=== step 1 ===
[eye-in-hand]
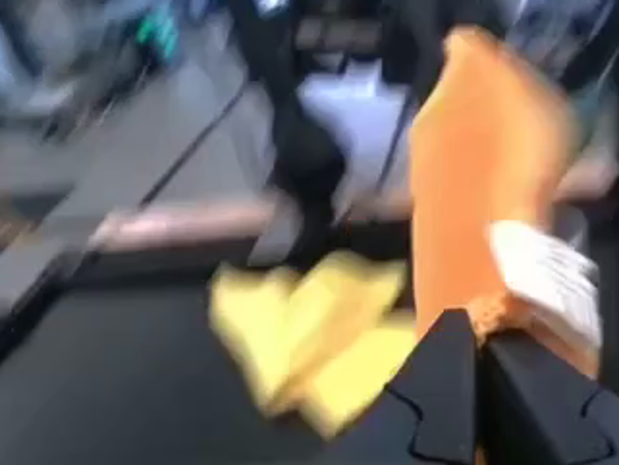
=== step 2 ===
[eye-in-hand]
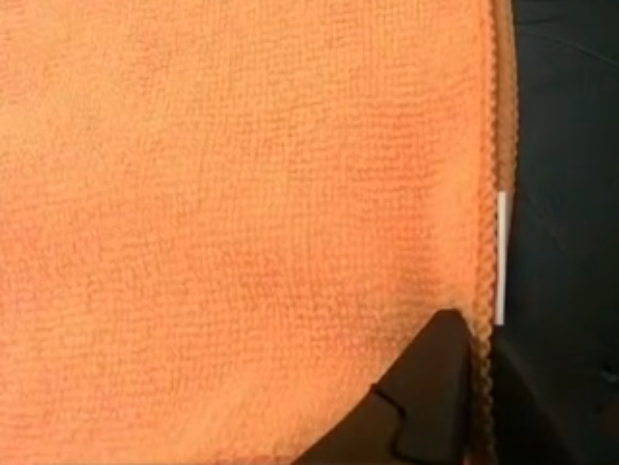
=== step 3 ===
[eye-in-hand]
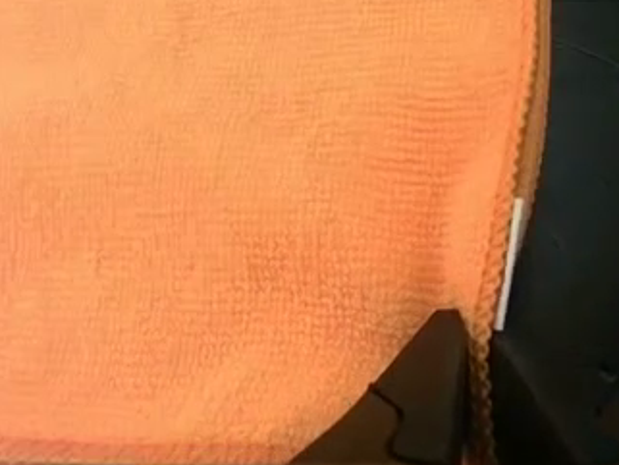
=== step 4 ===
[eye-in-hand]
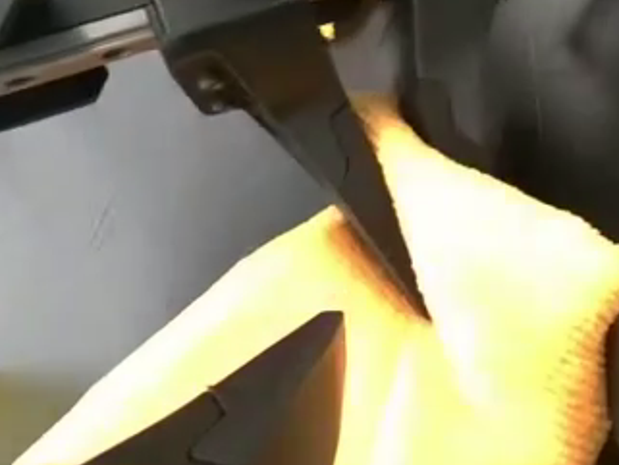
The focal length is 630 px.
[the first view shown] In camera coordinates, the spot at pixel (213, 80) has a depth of 4800 mm.
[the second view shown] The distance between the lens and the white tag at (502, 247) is 112 mm.
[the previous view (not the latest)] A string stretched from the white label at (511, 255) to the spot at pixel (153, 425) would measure 72 mm.
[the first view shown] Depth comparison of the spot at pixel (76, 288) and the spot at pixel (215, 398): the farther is the spot at pixel (76, 288).
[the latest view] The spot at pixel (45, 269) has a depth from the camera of 307 mm.
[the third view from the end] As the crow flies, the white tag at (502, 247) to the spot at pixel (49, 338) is 91 mm.
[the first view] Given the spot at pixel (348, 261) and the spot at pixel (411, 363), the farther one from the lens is the spot at pixel (348, 261).
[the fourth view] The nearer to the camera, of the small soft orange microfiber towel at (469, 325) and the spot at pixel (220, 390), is the spot at pixel (220, 390).
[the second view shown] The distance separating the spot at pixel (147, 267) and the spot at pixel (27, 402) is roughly 35 mm.
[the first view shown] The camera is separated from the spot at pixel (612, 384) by 482 mm.
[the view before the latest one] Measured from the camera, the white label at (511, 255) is 107 mm away.
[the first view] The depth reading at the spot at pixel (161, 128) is 4143 mm.
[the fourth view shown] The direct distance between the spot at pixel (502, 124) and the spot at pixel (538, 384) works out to 94 mm.
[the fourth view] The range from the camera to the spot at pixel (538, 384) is 106 mm.
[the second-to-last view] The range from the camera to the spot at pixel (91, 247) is 131 mm.
